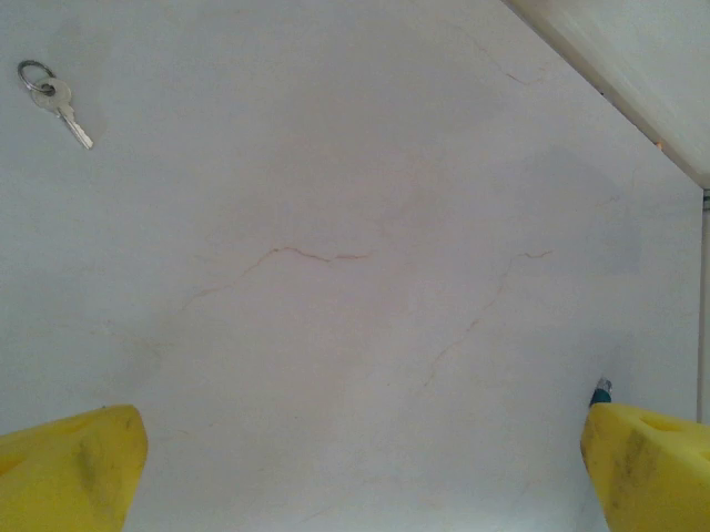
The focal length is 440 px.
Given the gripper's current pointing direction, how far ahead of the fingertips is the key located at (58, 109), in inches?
Something like 5.7 in.

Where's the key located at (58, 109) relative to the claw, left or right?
I'm going with left.

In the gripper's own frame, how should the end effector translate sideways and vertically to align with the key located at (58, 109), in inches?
The gripper should go 5.6 in to the left and 2.0 in up.

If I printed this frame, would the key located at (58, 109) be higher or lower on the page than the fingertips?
The key located at (58, 109) is higher in the frame.

